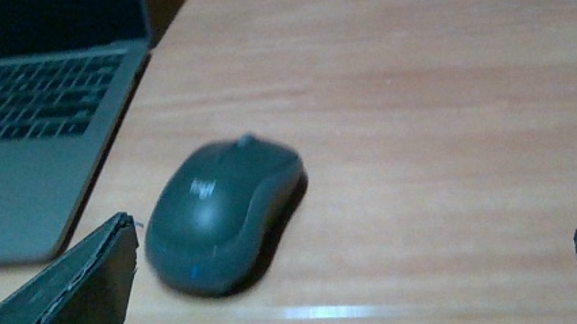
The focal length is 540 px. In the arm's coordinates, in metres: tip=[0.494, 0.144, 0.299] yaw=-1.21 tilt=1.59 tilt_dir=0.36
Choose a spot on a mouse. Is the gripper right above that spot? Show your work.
Mouse: pixel (224, 213)
Spot straight below the gripper: below the picture
Offset right in the picture ~ -0.054 m
Offset up in the picture ~ 0.106 m
Picture right, in the arm's axes = (cos(yaw), sin(yaw)) = (cos(-1.21), sin(-1.21)) = (0.353, -0.936)
Picture up, in the arm's axes = (-sin(yaw), cos(yaw)) = (0.936, 0.353)
Move = offset right * picture right + offset up * picture up = -0.054 * (0.353, -0.936) + 0.106 * (0.936, 0.353) = (0.080, 0.088) m
Target = tip + move = (0.494, 0.144) + (0.080, 0.088) = (0.574, 0.232) m
Distance to move = sqrt(0.080**2 + 0.088**2) = 0.119 m
Lined up (within 0.02 m)? 0.119 >= 0.02, so no
